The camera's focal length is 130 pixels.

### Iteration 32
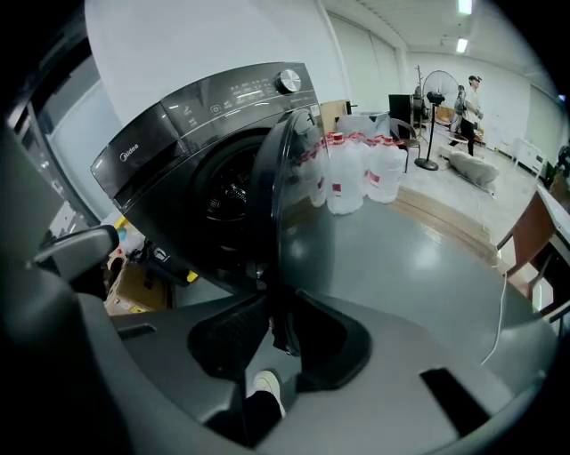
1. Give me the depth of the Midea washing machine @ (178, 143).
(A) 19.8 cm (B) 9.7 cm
(A)

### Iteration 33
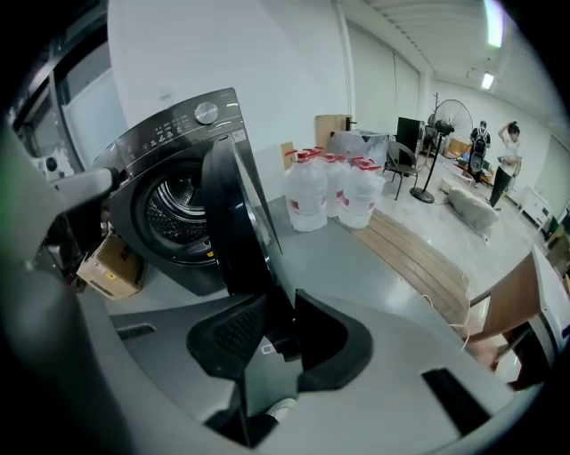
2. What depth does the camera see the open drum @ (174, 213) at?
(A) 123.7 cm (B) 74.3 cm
(B)
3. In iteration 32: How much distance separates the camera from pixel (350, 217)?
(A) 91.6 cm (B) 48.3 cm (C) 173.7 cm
(A)
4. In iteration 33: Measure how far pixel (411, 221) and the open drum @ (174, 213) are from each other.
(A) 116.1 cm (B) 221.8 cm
(B)
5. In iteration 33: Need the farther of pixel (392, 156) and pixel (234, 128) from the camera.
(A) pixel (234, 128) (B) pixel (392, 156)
(B)
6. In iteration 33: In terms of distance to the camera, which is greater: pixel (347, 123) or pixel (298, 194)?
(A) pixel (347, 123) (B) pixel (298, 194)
(A)
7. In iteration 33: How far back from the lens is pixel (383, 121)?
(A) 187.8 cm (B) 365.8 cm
(A)
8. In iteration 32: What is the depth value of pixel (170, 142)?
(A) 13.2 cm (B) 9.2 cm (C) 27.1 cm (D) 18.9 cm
(D)
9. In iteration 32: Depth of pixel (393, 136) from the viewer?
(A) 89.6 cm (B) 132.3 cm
(B)
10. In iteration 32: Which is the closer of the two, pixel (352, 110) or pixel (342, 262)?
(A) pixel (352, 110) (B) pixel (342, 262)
(B)
